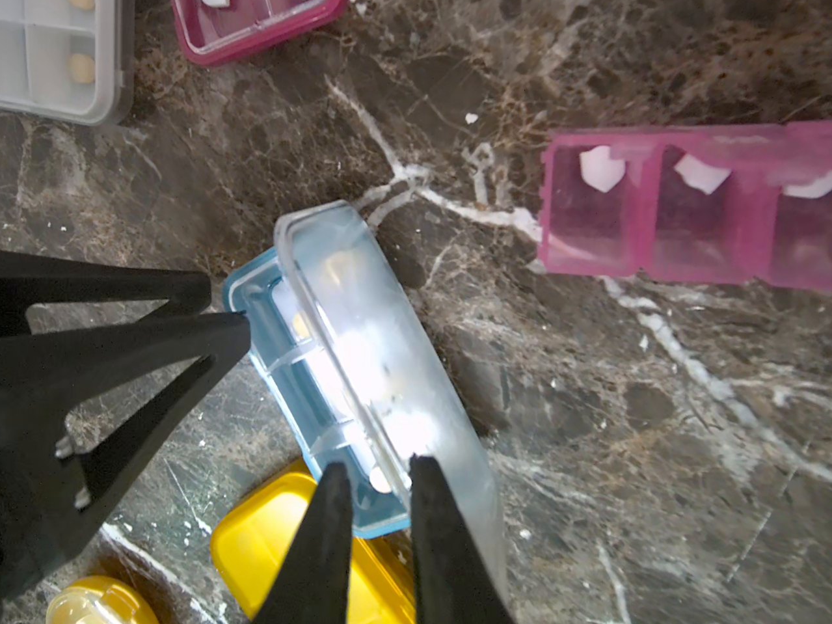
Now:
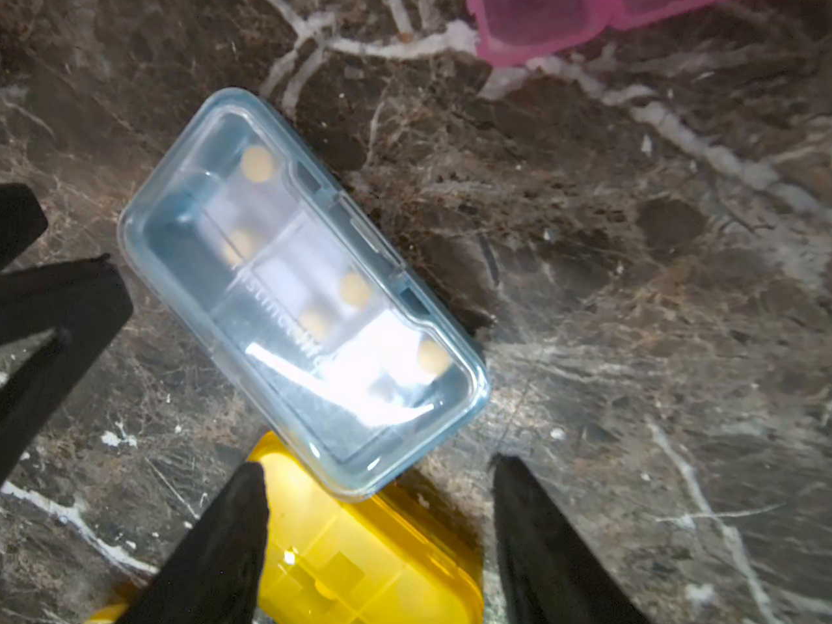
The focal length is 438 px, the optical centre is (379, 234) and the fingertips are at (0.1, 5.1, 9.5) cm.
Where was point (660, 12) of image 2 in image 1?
[677, 271]
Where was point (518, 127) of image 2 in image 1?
[550, 299]
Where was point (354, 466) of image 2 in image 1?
[356, 519]
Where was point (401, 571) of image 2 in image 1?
[377, 614]
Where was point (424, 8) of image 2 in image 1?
[500, 190]
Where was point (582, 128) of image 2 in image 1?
[599, 315]
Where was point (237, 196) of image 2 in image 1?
[319, 286]
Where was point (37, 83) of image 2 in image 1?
[158, 134]
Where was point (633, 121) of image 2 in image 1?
[638, 322]
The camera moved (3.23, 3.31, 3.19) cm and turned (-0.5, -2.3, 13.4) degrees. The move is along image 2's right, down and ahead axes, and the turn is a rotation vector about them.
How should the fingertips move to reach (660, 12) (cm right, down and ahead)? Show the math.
Match in image 1: (677, 271)
Lens distortion: small, but non-square pixels can throw off triangulation
Estimated depth ~ 9.3 cm
Right of the camera ~ 6.0 cm
Down from the camera ~ -4.4 cm
From the fingertips = (right, down, depth) - fingertips = (6.0, -4.4, 9.3) - (0.1, 5.1, 9.5) = (5.9, -9.5, -0.2) cm
If I closed now, would that point be between the fingertips? no
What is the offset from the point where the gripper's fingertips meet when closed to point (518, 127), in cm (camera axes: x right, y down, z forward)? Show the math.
Match in image 1: (550, 299)
Lens distortion: small, but non-square pixels can throw off triangulation
Estimated depth ~ 12.5 cm
Right of the camera ~ 3.9 cm
Down from the camera ~ -2.8 cm
From the fingertips = (right, down, depth) - fingertips = (3.9, -2.8, 12.5) - (0.1, 5.1, 9.5) = (3.8, -7.9, 3.0) cm
If I closed now, would that point be between the fingertips? no
